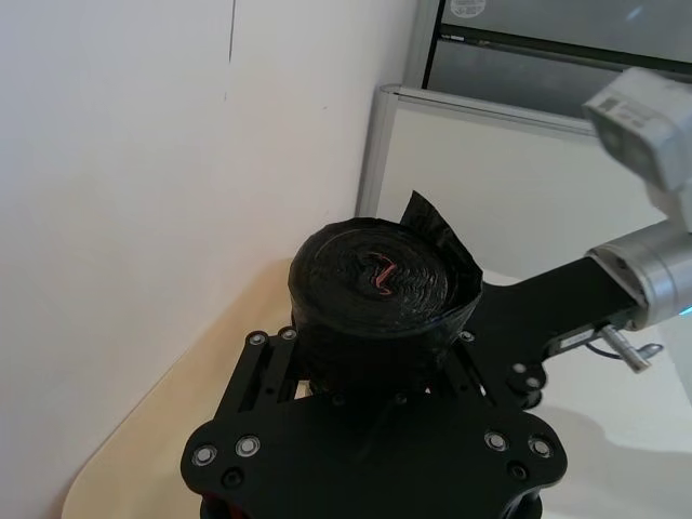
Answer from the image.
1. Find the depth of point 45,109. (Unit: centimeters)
18.0
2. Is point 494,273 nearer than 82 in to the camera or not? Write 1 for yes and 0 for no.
1
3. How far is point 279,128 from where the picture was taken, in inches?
16.5
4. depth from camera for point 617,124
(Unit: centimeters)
18.4
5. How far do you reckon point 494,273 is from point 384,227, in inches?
30.7
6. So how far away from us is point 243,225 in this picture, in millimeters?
406
